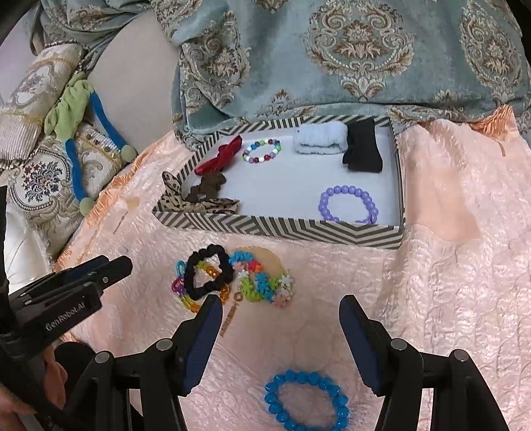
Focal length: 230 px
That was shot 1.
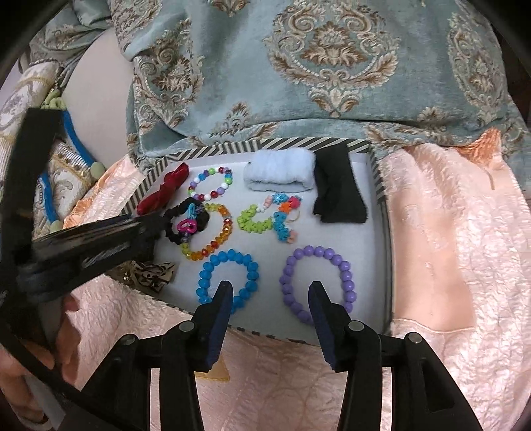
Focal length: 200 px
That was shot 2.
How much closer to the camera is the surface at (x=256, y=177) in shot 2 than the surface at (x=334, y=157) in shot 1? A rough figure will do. 4 inches
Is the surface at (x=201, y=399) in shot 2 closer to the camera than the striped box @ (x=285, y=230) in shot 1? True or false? true
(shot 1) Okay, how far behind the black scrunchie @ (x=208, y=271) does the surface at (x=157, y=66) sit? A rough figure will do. 10 inches
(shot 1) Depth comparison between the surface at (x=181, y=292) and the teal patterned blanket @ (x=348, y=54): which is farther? the teal patterned blanket @ (x=348, y=54)
